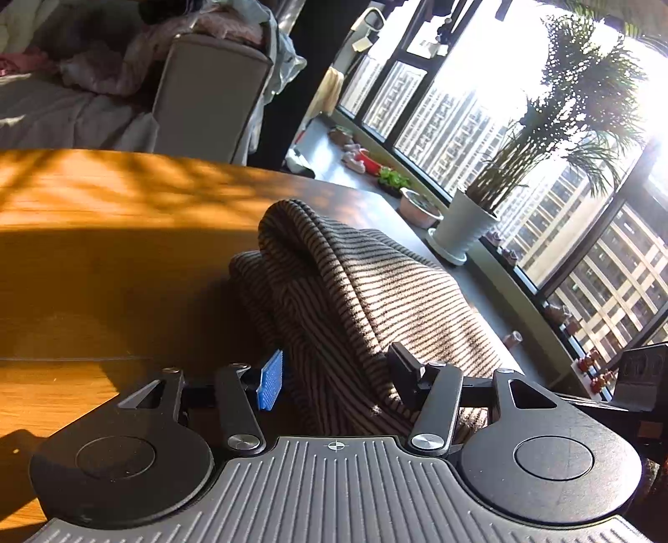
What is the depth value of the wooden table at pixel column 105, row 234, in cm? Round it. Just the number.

19

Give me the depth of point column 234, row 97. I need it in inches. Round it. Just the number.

24

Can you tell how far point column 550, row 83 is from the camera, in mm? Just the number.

1250

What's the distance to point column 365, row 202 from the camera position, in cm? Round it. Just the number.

48

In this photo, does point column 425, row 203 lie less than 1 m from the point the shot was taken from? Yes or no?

no

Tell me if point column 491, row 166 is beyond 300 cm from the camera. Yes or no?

no

